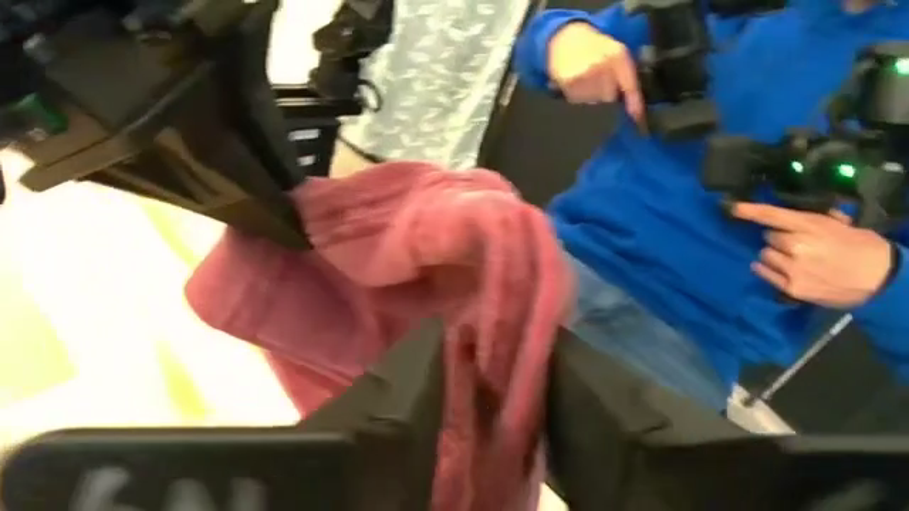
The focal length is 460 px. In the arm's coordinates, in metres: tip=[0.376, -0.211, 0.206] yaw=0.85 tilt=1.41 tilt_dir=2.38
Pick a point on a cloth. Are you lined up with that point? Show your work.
Cloth: at (428, 256)
Where the gripper would land if lowered vertically: (500, 339)
Error right in the picture: about -0.021 m
Error up in the picture: about 0.011 m
Picture right, in the arm's axes = (cos(yaw), sin(yaw)) = (cos(0.85), sin(0.85)) = (0.660, 0.751)
Picture up, in the arm's axes = (-sin(yaw), cos(yaw)) = (-0.751, 0.660)
Move = error right * picture right + error up * picture up = -0.021 * (0.660, 0.751) + 0.011 * (-0.751, 0.660) = (-0.022, -0.009) m
Goal = tip + move = (0.376, -0.211) + (-0.022, -0.009) = (0.354, -0.220) m
Distance to move = sqrt((-0.022)^2 + (-0.009)^2) = 0.024 m
Lined up (within 0.02 m)? 0.024 >= 0.02, so no
